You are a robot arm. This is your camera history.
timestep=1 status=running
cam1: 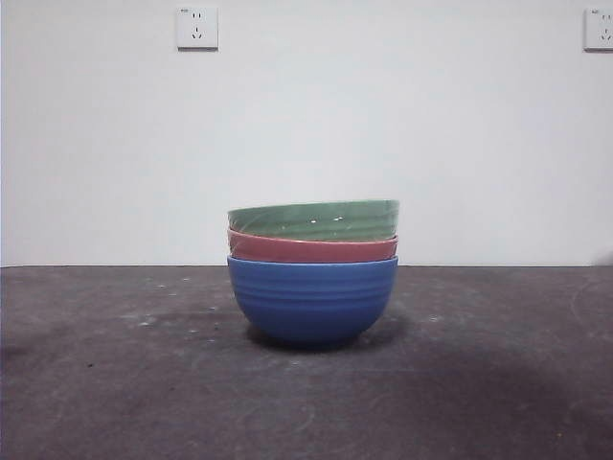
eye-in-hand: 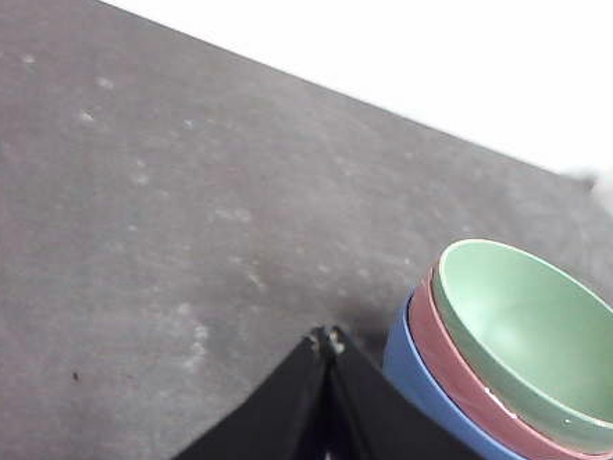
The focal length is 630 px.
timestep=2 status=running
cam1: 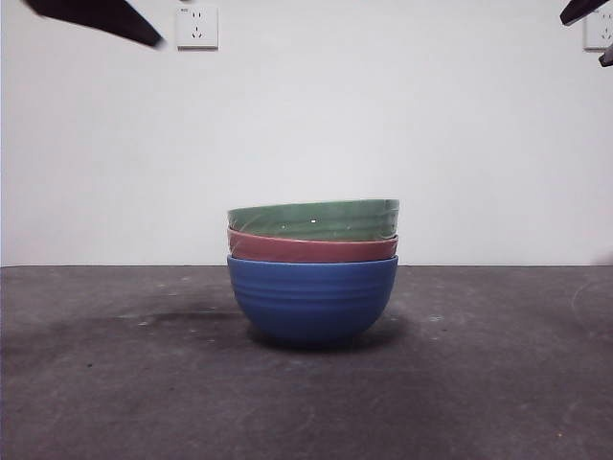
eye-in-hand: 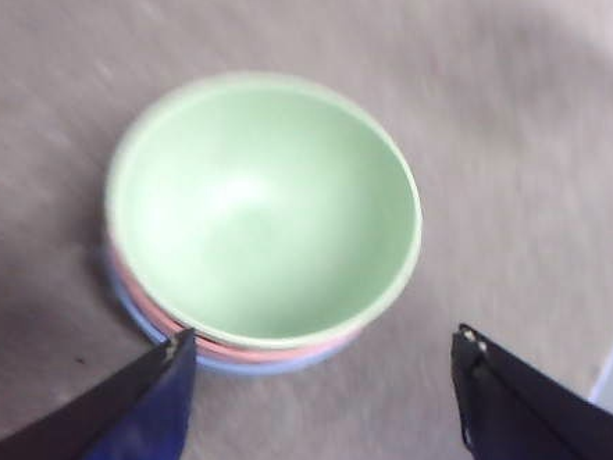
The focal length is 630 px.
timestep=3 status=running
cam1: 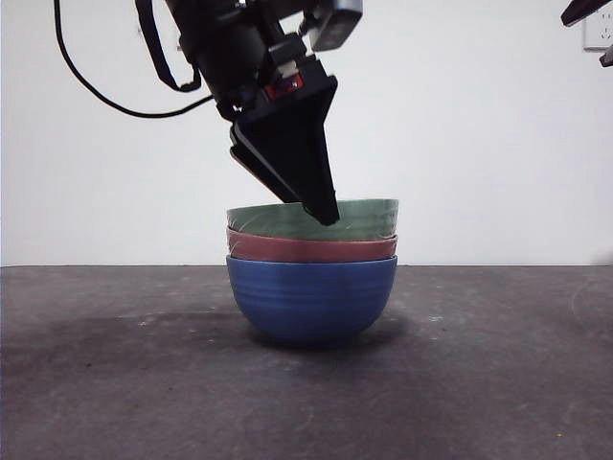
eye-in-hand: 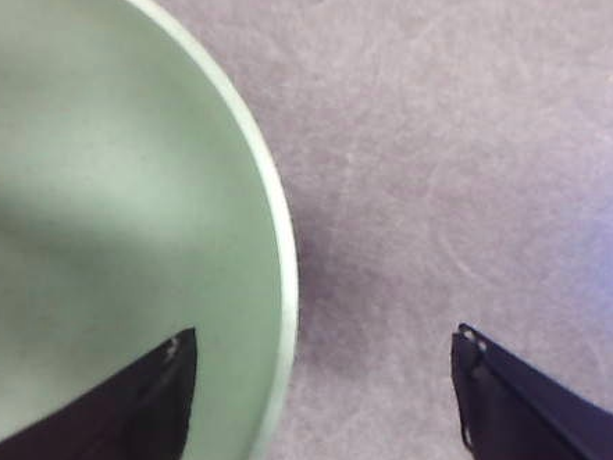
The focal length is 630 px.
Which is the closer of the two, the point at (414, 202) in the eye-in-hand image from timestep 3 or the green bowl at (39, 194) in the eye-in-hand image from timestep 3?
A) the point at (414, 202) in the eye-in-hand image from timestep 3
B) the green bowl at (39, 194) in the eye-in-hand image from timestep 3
B
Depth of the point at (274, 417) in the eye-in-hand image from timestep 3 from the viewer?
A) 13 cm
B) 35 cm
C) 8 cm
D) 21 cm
A
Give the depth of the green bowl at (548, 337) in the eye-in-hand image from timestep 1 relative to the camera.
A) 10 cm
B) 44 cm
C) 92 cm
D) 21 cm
B
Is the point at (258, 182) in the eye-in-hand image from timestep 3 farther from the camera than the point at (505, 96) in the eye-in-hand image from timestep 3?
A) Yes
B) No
B
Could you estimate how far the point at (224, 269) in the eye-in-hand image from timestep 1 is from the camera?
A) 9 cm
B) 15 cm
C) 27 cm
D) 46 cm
D
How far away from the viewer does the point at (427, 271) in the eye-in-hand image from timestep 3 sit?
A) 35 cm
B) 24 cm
B
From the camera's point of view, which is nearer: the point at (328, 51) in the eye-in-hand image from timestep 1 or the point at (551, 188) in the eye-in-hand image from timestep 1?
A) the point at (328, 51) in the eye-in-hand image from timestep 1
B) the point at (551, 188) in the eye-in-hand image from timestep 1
A
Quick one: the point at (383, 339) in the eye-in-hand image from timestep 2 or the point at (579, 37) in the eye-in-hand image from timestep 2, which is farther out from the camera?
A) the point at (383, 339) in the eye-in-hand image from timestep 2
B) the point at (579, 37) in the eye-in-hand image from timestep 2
B
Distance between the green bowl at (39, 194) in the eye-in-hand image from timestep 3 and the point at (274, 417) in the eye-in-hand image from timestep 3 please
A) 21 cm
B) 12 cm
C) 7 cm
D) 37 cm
B
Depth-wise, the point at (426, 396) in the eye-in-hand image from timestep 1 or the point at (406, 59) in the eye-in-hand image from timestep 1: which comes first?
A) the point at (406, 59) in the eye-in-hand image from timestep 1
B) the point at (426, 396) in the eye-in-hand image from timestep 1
B
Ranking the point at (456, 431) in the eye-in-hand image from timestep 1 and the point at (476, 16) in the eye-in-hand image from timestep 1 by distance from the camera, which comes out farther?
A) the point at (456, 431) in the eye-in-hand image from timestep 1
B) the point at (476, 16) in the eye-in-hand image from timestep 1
B
